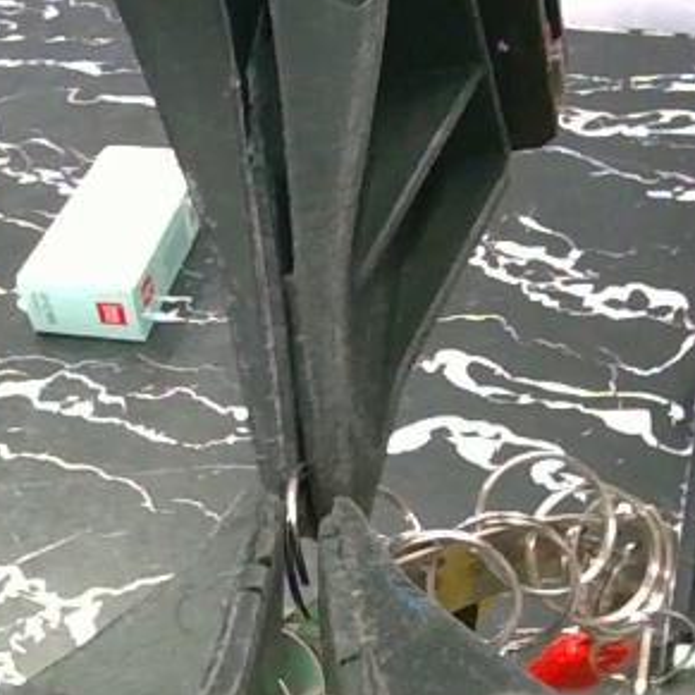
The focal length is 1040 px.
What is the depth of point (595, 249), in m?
0.492
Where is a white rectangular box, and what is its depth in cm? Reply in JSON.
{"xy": [96, 278], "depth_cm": 45.5}
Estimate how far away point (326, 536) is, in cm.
13.3
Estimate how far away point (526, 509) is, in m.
0.380
